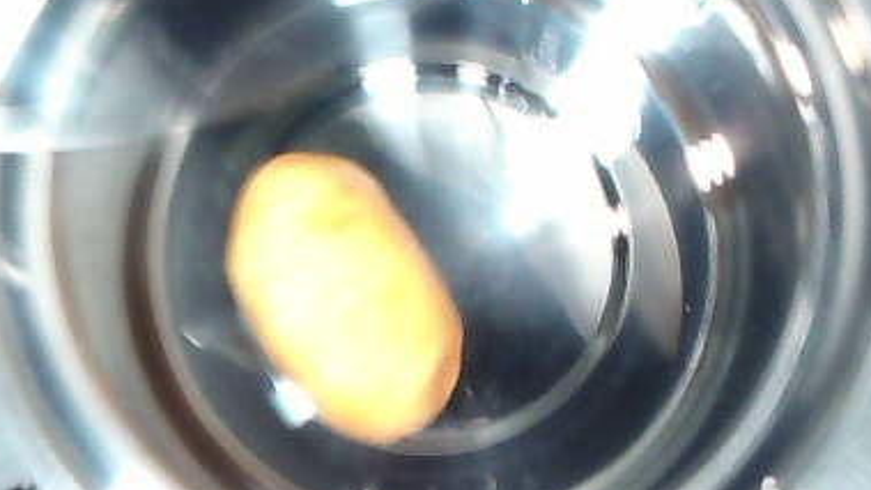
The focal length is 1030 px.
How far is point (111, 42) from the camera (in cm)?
29.4
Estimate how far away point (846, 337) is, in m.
0.259
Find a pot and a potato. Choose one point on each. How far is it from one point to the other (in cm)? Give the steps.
Pot: pixel (821, 318), depth ≈ 26.6 cm
Potato: pixel (343, 327), depth ≈ 28.1 cm
Offset in the image plane ≈ 12.4 cm
Depth offset = 28.1 − 26.6 = 1.5 cm
Total distance = √(offset in the image plane² + depth offset²) = √(12.4² + 1.5²) = 12.5 cm
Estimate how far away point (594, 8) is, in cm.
33.6
